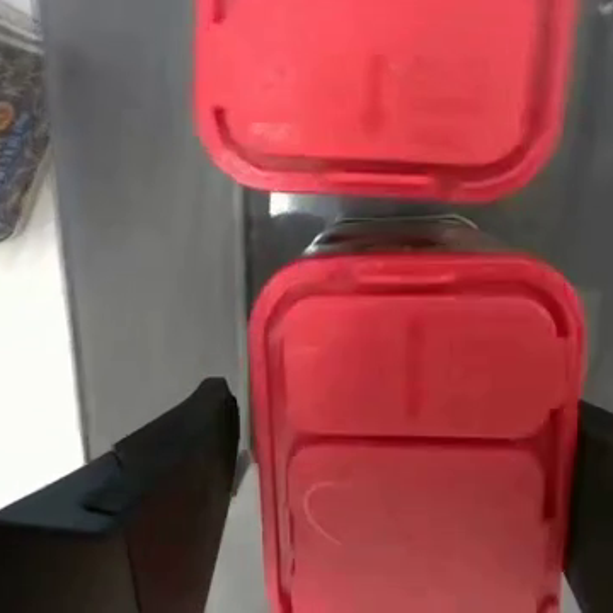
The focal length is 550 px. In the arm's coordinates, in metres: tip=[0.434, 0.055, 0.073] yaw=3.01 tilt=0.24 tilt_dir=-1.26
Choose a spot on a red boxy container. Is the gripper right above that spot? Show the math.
Red boxy container: at (412, 426)
Where the gripper would land: (374, 410)
Gap right in the picture ~ 0.006 m
Gap up in the picture ~ 0.008 m (as if seen from straight overhead; perspective puts the point's pixel below the landing spot)
Picture right, in the arm's axes = (cos(yaw), sin(yaw)) = (cos(3.01), sin(3.01)) = (-0.991, 0.131)
Picture up, in the arm's axes = (-sin(yaw), cos(yaw)) = (-0.131, -0.991)
Move = gap right * picture right + gap up * picture up = 0.006 * (-0.991, 0.131) + 0.008 * (-0.131, -0.991) = (-0.007, -0.007) m
New position = tip + move = (0.434, 0.055) + (-0.007, -0.007) = (0.427, 0.048) m
Length of the move = sqrt((-0.007)**2 + (-0.007)**2) = 0.010 m
Lined up (within 0.02 m)? 0.010 < 0.02, so yes
